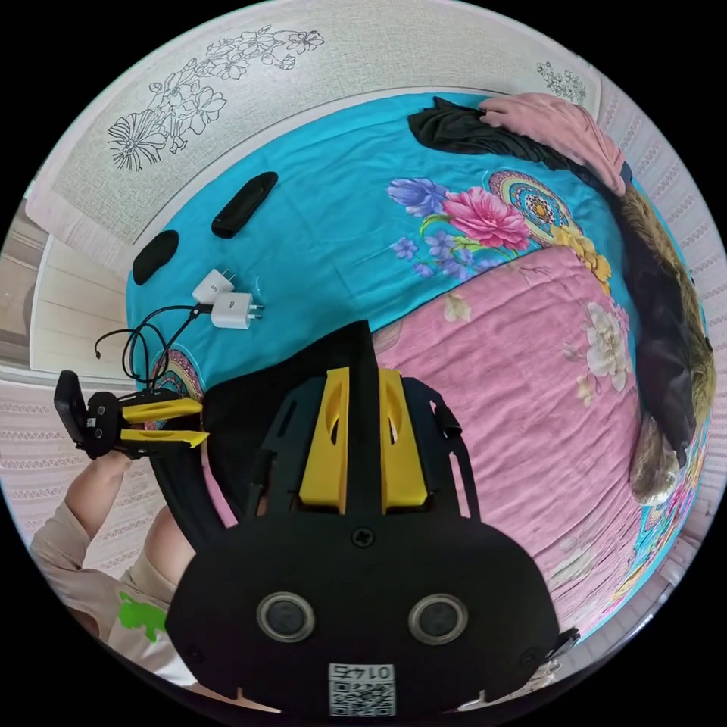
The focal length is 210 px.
how far away is the spot at (242, 285) from the camera in this shot
Measure in mm.
Approximately 234mm
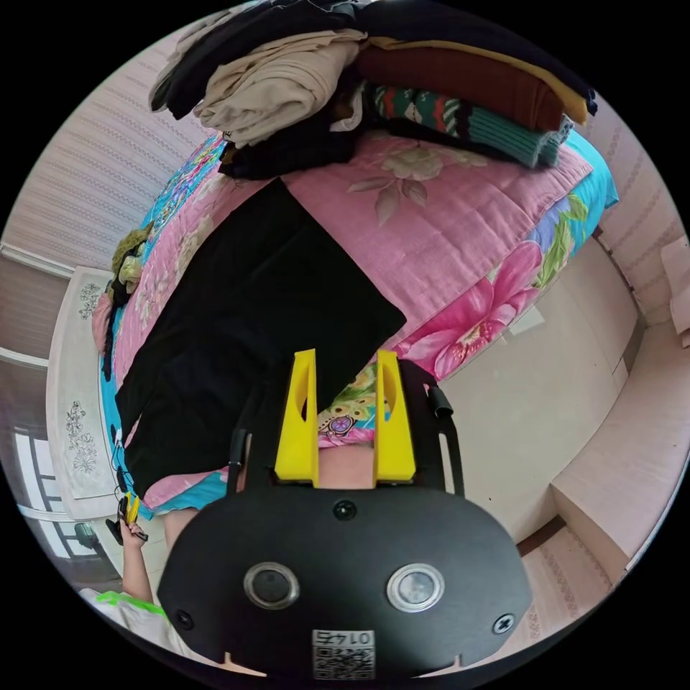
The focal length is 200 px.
how far away is the spot at (406, 492) from the camera in this shot
Measure in mm.
Approximately 47mm
